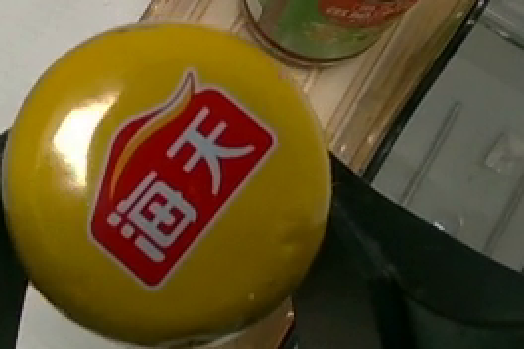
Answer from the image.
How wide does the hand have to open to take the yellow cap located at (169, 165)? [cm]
4.3
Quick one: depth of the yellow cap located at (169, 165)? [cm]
9.8
